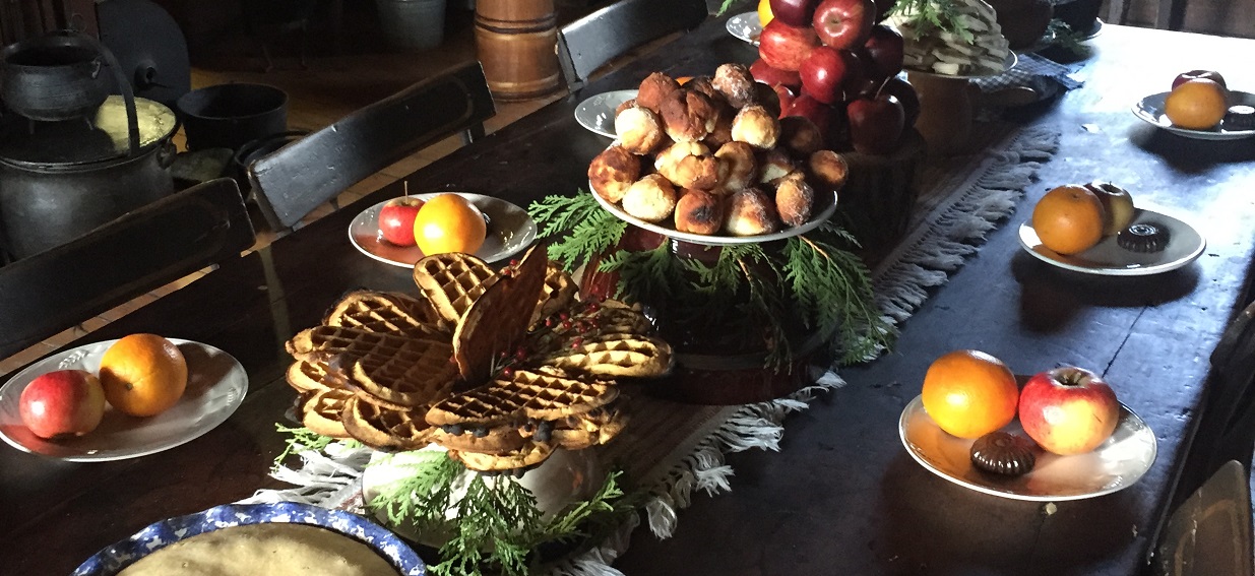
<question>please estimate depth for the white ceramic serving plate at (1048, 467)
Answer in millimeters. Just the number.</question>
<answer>1386</answer>
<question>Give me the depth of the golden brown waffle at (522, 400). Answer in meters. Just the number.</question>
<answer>1.183</answer>
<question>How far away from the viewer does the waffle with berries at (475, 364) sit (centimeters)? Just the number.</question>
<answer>119.0</answer>
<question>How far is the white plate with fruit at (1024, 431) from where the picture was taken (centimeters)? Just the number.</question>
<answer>142.3</answer>
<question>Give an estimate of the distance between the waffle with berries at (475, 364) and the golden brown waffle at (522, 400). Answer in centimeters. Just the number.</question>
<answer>4.2</answer>
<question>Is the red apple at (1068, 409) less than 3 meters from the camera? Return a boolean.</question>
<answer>true</answer>
